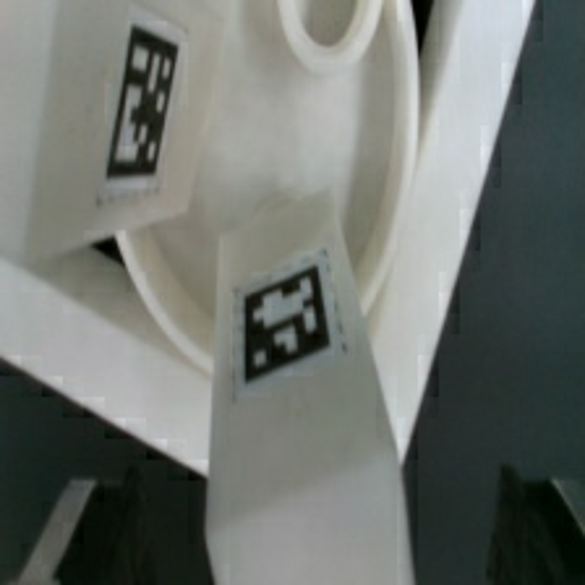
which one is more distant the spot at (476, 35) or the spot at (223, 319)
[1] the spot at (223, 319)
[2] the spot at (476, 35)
2
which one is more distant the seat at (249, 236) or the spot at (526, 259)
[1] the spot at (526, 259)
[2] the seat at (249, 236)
1
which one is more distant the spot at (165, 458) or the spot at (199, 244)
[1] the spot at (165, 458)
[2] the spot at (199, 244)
1
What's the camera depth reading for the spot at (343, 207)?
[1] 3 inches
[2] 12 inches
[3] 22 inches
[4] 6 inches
4
